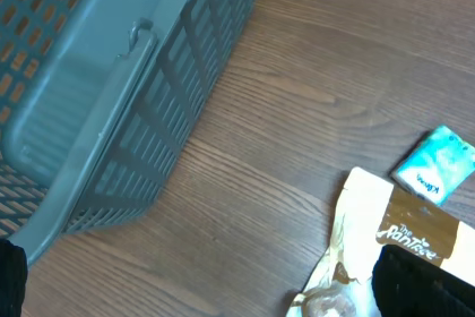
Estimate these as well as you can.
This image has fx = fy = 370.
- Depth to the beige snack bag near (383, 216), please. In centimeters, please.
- 35.9 centimeters
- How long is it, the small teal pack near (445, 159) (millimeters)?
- 75 millimeters
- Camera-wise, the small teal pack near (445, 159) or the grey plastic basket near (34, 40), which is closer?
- The small teal pack
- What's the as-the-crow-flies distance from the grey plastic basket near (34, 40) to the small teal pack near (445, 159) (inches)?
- 19.6 inches
